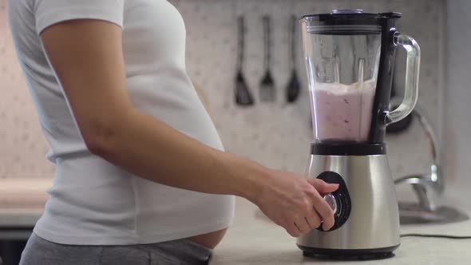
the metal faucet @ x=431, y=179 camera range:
275.2 cm
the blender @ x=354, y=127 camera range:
177.6 cm
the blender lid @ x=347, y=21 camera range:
178.0 cm
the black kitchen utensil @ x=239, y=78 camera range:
331.2 cm
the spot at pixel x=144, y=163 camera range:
155.1 cm
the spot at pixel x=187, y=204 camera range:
170.6 cm
